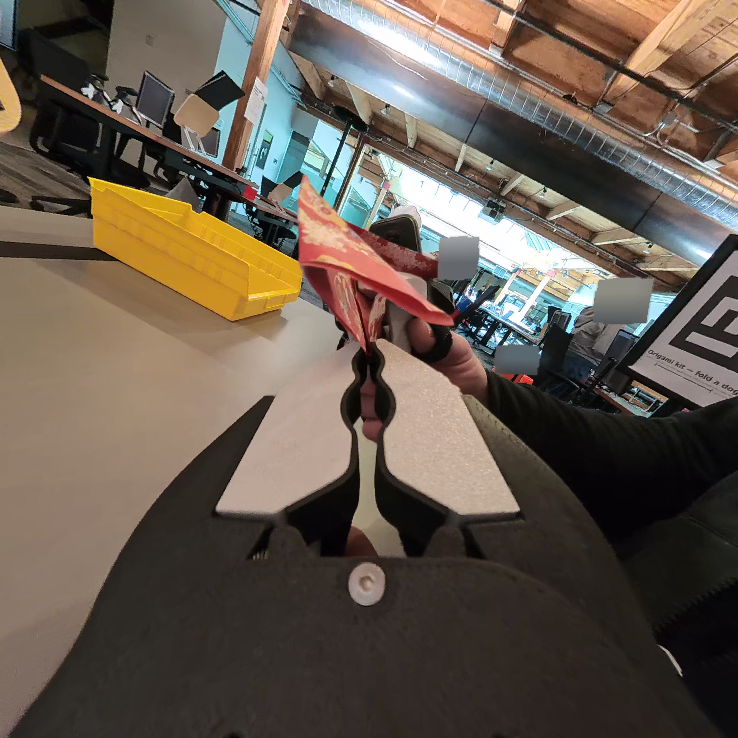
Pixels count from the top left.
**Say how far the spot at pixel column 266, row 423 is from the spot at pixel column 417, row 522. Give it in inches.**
about 1.8 inches

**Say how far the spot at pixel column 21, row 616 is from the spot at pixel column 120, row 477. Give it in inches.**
about 3.3 inches

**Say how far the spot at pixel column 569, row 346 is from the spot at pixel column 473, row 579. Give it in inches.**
about 121.9 inches

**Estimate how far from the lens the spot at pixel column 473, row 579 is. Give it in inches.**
about 1.9 inches

